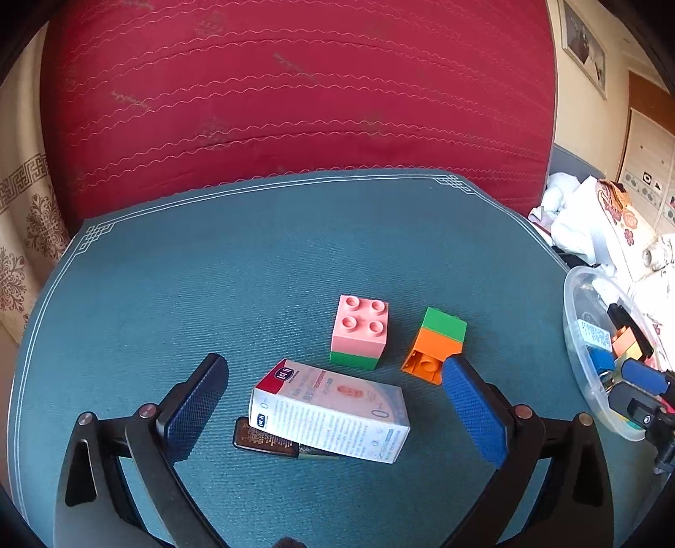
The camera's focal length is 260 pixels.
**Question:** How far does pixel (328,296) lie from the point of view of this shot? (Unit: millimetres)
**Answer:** 220 millimetres

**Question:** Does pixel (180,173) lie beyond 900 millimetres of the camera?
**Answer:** No

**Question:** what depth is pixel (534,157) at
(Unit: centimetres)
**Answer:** 69.3 centimetres

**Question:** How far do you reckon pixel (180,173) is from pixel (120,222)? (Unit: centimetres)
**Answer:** 14.8 centimetres

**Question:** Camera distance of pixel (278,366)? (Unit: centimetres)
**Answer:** 13.9 centimetres

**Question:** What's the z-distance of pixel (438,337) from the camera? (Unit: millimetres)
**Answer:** 155 millimetres

